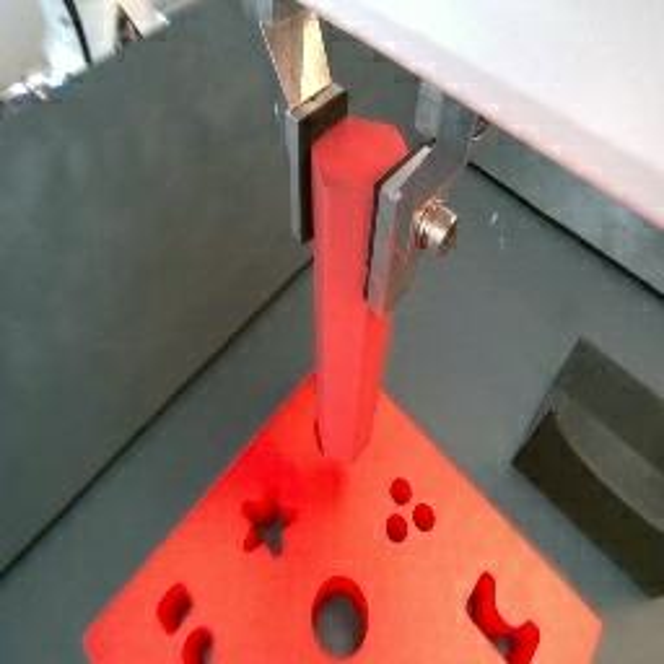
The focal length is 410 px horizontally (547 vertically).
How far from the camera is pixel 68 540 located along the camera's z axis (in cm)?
31.8

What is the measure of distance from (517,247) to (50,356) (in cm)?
46.0

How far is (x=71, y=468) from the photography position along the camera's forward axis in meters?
0.319

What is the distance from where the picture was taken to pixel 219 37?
0.366 metres

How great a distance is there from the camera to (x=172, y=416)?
0.365m

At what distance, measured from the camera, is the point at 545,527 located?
32.3cm

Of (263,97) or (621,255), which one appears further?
(621,255)

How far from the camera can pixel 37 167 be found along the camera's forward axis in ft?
0.976

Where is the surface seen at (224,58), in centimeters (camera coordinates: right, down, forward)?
(-9.2, -19.0, 37.0)

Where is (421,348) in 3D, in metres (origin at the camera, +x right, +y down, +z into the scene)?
(0.095, 0.010, 0.398)

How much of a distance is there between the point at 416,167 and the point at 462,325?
1.034ft

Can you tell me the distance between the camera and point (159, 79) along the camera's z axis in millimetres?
340

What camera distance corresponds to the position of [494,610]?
257mm

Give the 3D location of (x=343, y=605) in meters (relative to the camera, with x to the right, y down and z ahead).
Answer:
(0.014, 0.147, 0.292)

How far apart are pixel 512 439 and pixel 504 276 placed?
5.74 inches

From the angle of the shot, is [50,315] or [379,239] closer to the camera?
[379,239]

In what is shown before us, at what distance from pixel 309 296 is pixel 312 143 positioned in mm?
291

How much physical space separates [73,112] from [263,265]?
181 millimetres

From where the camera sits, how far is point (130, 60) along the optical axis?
0.328 m

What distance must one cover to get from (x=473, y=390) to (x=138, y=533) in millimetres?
302

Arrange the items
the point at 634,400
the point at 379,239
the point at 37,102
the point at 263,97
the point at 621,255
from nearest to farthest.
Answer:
the point at 379,239 → the point at 37,102 → the point at 634,400 → the point at 263,97 → the point at 621,255

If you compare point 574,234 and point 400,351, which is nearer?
point 400,351

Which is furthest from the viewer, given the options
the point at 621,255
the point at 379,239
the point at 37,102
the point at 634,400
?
the point at 621,255
